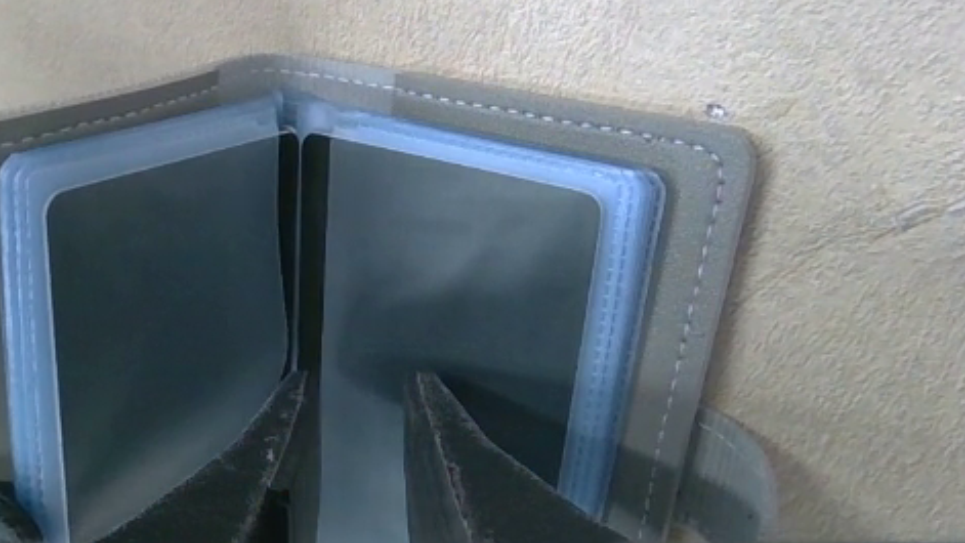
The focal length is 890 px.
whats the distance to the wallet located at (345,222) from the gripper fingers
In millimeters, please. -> 29 mm from the fingertips.
